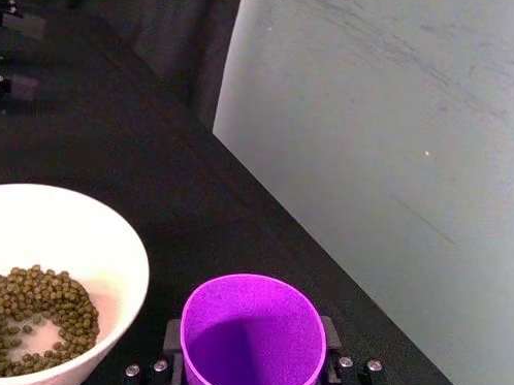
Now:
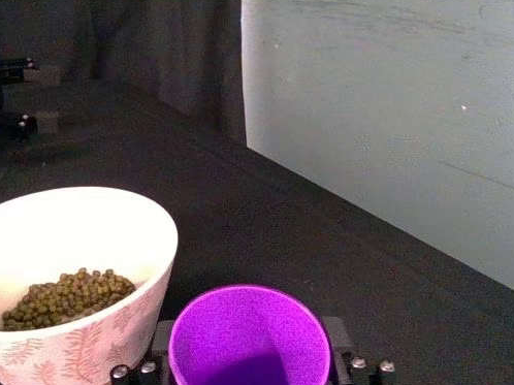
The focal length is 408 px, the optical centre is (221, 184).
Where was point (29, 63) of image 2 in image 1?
[11, 7]
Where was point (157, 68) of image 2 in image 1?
[142, 15]
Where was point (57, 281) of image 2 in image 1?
[7, 274]
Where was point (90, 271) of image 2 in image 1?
[44, 270]
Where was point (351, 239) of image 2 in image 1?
[300, 275]
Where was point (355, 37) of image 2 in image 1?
[349, 50]
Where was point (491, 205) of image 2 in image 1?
[421, 246]
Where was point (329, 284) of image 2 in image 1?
hidden
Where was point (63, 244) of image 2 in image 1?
[22, 240]
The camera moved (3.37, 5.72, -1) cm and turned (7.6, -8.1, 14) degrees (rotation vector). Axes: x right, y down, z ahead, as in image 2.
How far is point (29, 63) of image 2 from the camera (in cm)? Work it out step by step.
In image 1: (11, 7)
Lens distortion: small
Corrected for the turn = (11, 7) rotated by (-7.6, 8.1, -14) degrees = (59, 119)
Shift in y = 119 - 63 = 56 px
Pixels from centre = 119 - 184 = -65 px
Depth = (focal length × move down - pixels from centre × move ahead) / shift = (408 × 5.72 - (-65) × (-1)) / 56 = (2333.76 - 65) / 56 = 2268.76 / 56 = 40.5 cm
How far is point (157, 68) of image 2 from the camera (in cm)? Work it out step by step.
In image 1: (142, 15)
Lens distortion: small
Corrected for the turn = (142, 15) rotated by (-7.6, 8.1, -14) degrees = (173, 93)
Shift in y = 93 - 68 = 25 px
Pixels from centre = 93 - 184 = -91 px
Depth = (focal length × move down - pixels from centre × move ahead) / shift = (408 × 5.72 - (-91) × (-1)) / 25 = (2333.76 - 91) / 25 = 2242.76 / 25 = 89.7 cm
